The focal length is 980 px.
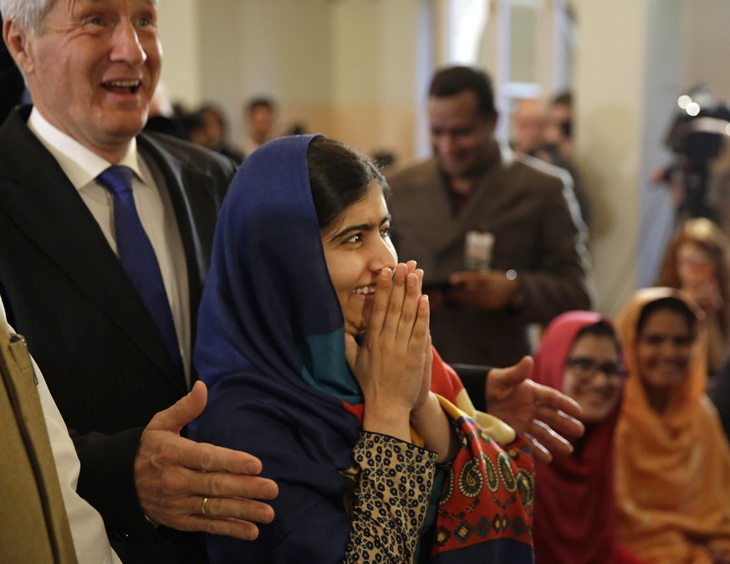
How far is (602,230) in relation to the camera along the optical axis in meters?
6.30

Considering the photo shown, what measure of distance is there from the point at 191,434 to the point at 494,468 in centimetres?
50

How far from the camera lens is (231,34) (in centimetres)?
998

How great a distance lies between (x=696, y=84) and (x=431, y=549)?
5.24 m

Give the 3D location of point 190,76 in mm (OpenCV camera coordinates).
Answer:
(-1729, -2031, 9656)

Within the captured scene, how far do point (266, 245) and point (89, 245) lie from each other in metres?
0.41

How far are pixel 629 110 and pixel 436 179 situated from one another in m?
3.22

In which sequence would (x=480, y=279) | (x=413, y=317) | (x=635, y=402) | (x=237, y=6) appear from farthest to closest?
1. (x=237, y=6)
2. (x=635, y=402)
3. (x=480, y=279)
4. (x=413, y=317)

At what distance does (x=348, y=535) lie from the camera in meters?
1.42

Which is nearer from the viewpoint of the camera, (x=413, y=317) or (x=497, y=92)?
(x=413, y=317)

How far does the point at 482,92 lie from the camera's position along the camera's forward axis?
317 centimetres

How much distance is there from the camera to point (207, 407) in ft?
5.03

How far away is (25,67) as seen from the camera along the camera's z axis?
1.92 metres

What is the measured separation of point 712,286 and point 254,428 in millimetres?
3537

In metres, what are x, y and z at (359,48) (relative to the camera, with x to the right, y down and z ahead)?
(-0.05, -2.50, 10.43)

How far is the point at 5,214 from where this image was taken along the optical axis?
1.75 metres

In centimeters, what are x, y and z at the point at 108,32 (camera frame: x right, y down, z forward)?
(-49, -48, 188)

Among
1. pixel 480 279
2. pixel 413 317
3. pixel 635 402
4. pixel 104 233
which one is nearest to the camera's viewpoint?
pixel 413 317

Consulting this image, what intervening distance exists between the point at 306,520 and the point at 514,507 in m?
0.39

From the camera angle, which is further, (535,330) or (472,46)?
(472,46)

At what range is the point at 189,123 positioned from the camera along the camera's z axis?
19.4ft

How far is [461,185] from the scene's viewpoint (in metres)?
3.23
